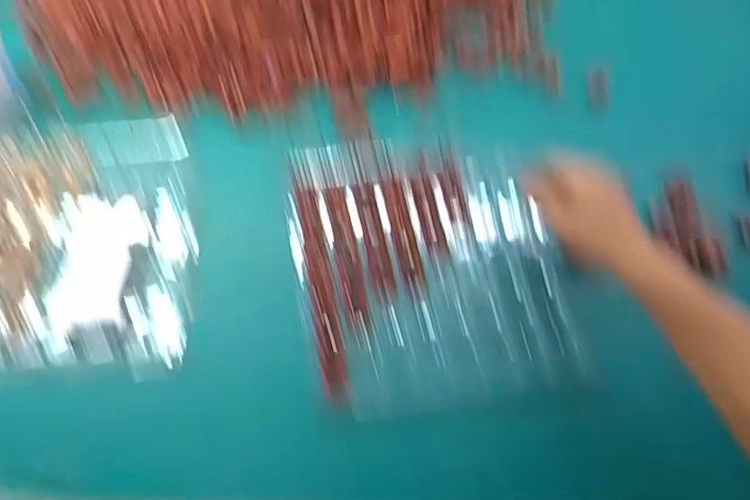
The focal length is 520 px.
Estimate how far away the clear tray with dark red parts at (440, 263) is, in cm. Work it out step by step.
Edges: (298, 298), (570, 298)
Actual size ≈ 30.1 cm
Size in the image = 570 − 298 = 272 px
Depth = focal length × actual size ÷ size in the image = 520 × 30.1 ÷ 272 = 57.5 cm
